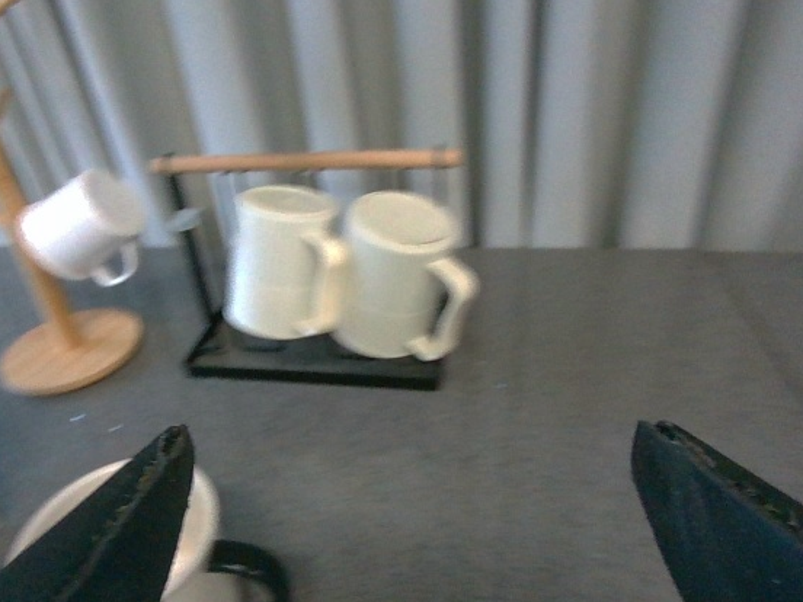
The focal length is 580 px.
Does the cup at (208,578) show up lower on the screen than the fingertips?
Yes.
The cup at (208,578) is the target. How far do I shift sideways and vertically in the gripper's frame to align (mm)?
Left: 74 millimetres, down: 180 millimetres.
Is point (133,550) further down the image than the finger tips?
Yes.
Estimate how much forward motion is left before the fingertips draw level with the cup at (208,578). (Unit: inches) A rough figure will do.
Approx. 4 inches.
